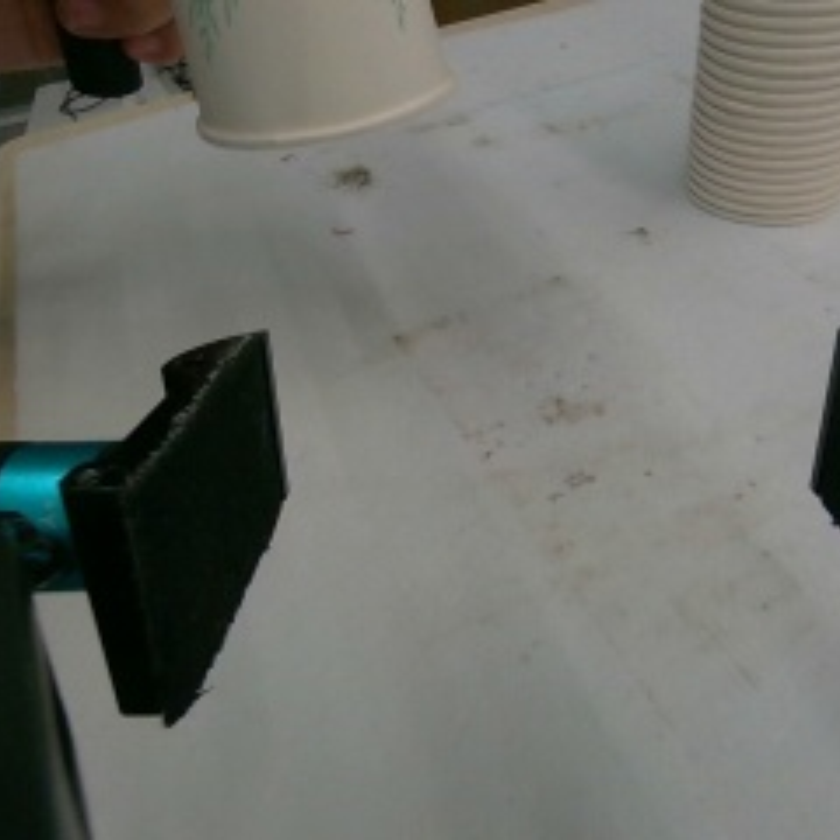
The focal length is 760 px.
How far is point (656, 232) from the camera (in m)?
0.329
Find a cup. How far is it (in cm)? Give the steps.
Location: (313, 68)
Edges: (190, 73), (446, 73)
Size in the image = 446 - 190 = 256 px
True size ≈ 6.4 cm
Distance = focal length * true size / size in the image = 760 * 6.4 / 256 = 19.0 cm
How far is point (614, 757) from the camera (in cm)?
17.2
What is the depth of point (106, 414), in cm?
27.5
